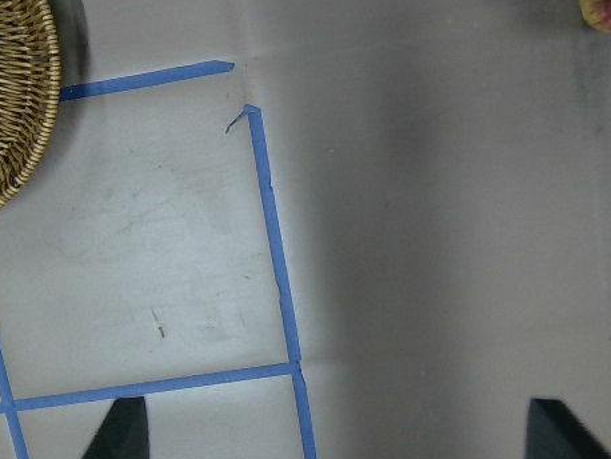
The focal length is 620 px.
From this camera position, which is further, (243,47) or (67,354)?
(67,354)

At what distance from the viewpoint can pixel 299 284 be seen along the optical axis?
488 millimetres

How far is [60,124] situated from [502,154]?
0.33 metres

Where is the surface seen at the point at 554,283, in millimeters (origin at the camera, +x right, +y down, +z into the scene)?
(190, 41, 487)

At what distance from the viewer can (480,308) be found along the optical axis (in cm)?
49.2

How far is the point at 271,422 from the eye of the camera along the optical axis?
51.5 cm

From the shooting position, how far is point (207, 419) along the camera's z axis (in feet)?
1.69

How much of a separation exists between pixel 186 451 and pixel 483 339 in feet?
0.85

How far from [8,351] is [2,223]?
0.11 m

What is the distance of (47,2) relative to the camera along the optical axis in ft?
1.33

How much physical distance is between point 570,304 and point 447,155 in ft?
0.50

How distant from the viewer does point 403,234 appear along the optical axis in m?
0.48

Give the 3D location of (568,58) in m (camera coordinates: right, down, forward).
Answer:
(0.187, -0.122, 0.447)

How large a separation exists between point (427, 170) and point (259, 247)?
14.0cm

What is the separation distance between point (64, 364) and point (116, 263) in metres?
0.10

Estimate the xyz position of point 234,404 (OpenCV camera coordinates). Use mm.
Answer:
(-58, 143, 512)

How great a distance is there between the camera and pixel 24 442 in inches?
20.53

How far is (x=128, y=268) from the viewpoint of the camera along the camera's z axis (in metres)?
0.49

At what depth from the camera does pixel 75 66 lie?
0.45 m

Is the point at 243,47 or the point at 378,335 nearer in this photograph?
the point at 243,47
